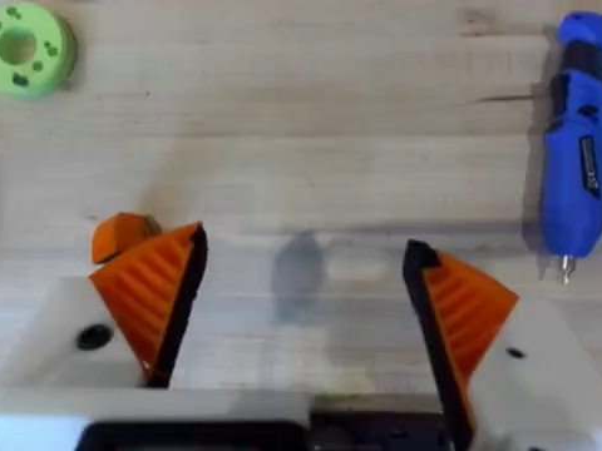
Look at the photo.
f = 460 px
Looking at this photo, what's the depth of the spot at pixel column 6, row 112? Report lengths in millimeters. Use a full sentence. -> From where the picture was taken, the spot at pixel column 6, row 112 is about 430 mm away.
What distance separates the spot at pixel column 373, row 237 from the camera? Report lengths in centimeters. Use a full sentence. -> The camera sees the spot at pixel column 373, row 237 at a depth of 40.1 cm.
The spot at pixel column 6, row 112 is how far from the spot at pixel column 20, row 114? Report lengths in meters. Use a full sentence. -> A string stretched from the spot at pixel column 20, row 114 to the spot at pixel column 6, row 112 would measure 0.014 m.
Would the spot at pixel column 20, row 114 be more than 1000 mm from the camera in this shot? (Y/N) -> N
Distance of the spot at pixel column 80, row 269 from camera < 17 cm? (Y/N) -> N
